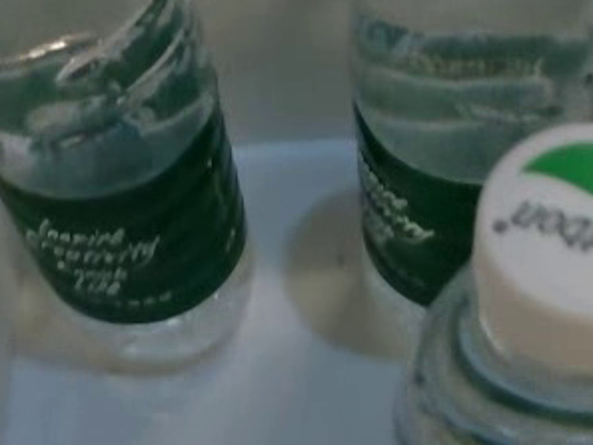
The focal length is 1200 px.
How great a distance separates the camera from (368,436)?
349mm

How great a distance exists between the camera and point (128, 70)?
0.266m

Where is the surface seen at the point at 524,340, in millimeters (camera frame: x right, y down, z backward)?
(33, 17, -170)

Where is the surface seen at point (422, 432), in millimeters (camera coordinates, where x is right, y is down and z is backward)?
(22, 37, -210)

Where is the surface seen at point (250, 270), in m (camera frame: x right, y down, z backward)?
(-0.014, 0.015, -0.365)

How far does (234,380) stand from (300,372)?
0.066ft

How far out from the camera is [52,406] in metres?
0.366

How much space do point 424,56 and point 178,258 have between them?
0.312 feet

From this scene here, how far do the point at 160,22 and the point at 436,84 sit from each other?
6.1 centimetres

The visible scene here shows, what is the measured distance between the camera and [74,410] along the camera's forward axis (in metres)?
0.364

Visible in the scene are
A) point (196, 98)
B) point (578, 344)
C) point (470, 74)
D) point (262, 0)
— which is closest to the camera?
point (578, 344)

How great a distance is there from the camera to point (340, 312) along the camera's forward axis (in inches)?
14.61

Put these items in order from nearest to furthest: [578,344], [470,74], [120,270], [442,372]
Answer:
[578,344] < [442,372] < [470,74] < [120,270]

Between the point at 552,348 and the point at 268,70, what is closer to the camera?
the point at 552,348

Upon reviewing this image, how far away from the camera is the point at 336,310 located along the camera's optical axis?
37.2 centimetres

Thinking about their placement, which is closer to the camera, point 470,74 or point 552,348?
point 552,348

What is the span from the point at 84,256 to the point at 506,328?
0.523ft

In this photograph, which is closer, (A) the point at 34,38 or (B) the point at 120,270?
(A) the point at 34,38

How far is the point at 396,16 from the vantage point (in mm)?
255

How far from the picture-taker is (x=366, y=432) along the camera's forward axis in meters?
0.350

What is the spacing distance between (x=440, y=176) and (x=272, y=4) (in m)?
0.104

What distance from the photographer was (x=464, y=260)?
0.991ft

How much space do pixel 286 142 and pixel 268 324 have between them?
6.9cm
